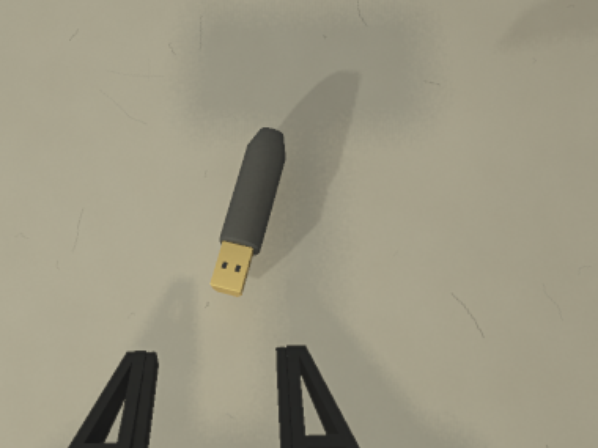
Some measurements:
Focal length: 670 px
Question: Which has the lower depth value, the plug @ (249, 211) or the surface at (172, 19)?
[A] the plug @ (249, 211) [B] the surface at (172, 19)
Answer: A

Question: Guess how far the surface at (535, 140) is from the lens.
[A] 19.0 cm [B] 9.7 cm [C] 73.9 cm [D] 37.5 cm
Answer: A

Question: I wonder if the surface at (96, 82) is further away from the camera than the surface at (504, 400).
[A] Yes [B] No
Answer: A

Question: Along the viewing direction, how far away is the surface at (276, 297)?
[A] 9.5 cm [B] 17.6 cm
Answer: B

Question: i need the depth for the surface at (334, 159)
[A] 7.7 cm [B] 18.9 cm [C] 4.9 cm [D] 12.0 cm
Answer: B

